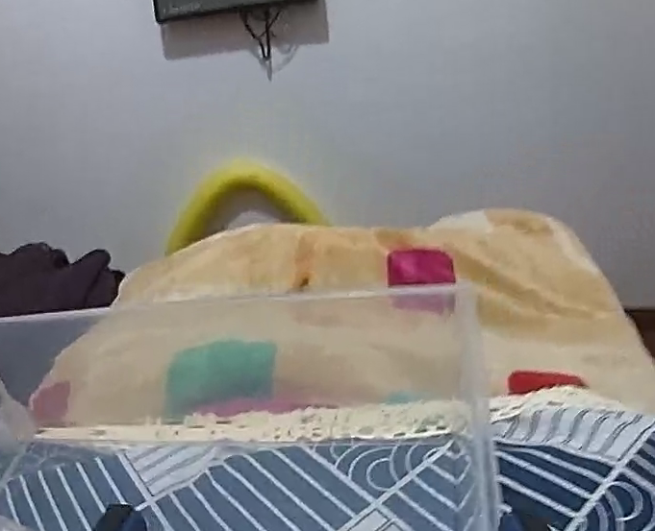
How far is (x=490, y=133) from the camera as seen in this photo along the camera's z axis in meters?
1.48

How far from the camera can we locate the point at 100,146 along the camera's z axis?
1525 mm

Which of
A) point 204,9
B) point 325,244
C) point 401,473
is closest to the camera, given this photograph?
point 401,473

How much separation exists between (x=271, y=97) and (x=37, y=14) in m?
0.69

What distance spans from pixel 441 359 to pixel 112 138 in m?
1.47

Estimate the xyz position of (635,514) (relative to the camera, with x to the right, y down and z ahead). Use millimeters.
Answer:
(119, 90, 190)

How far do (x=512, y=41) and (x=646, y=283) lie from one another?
2.699 ft

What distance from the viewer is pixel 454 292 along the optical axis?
0.762 feet

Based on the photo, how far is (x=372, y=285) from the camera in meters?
0.72

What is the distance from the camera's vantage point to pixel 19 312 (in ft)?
2.46

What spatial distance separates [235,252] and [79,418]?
491 millimetres

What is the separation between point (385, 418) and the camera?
27.1 centimetres

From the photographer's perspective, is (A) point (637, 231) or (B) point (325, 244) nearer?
(B) point (325, 244)

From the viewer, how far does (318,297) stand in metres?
0.24

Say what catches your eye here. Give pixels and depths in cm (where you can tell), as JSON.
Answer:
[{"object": "patterned desk", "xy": [635, 512], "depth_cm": 19.1}, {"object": "clear box", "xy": [476, 406]}]

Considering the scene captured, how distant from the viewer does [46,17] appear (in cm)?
137.8

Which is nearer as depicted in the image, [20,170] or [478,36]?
[478,36]

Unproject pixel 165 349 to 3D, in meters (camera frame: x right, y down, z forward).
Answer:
(-0.075, 0.038, 0.266)
